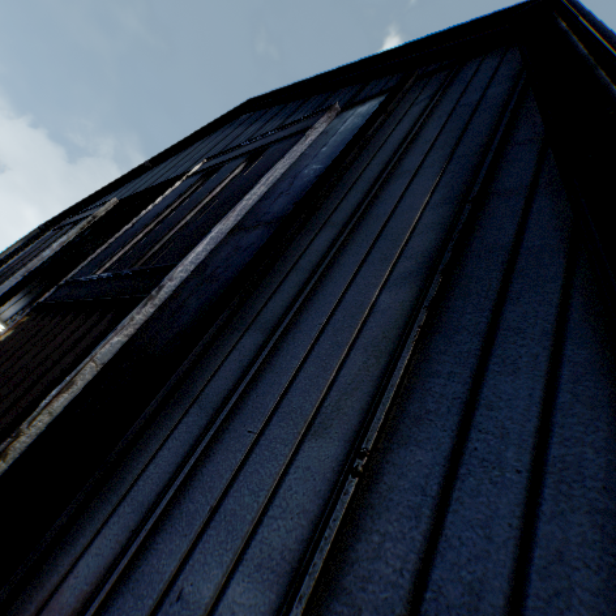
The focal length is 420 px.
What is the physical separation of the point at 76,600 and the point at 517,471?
107 inches

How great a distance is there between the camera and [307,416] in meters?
2.88

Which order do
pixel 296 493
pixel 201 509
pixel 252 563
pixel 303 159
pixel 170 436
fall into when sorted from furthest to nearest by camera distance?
pixel 303 159 > pixel 170 436 > pixel 201 509 > pixel 296 493 > pixel 252 563

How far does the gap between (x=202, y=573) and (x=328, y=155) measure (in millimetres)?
6304

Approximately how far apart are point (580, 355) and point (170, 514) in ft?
8.68

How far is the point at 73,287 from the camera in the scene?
26.2 feet

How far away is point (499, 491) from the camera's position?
2.02 metres

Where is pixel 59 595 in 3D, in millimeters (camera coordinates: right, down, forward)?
(-1638, 1887, 2657)

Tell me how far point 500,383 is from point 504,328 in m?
0.43

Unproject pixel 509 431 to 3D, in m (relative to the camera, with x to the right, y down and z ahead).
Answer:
(1.00, 0.61, 2.20)

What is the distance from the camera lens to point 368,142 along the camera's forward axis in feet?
21.8

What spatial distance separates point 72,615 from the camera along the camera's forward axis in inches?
98.5

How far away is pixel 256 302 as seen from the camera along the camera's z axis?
174 inches

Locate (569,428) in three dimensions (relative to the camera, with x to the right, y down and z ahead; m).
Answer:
(1.22, 0.56, 2.09)

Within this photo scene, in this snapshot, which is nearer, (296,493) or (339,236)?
(296,493)

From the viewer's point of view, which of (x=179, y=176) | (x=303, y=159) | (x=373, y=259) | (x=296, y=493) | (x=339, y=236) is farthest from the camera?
(x=179, y=176)

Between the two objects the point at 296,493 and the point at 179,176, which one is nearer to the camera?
the point at 296,493

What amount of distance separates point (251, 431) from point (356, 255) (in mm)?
2053

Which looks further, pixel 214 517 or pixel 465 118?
pixel 465 118

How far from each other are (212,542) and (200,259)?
434 cm

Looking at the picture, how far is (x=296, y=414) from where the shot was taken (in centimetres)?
294

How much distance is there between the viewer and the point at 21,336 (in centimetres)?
722

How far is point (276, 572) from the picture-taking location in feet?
7.12
